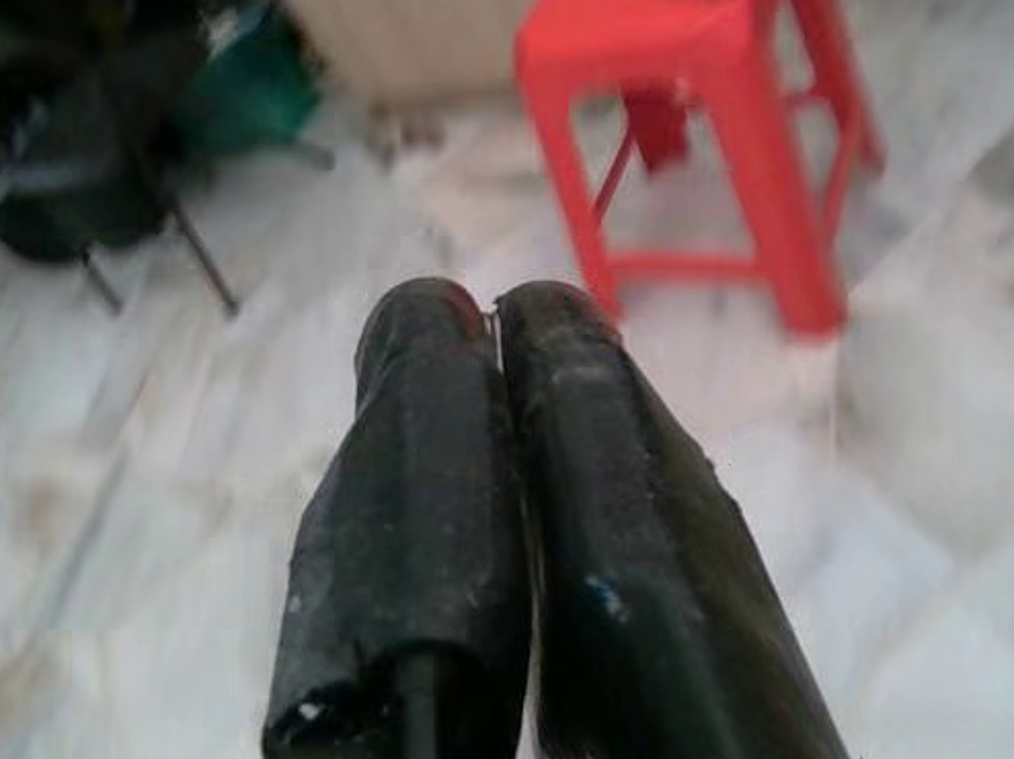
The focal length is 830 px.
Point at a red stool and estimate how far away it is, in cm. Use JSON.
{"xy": [655, 15], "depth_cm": 80.2}
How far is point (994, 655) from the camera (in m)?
0.723
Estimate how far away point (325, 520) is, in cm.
6.4
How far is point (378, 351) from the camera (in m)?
0.078
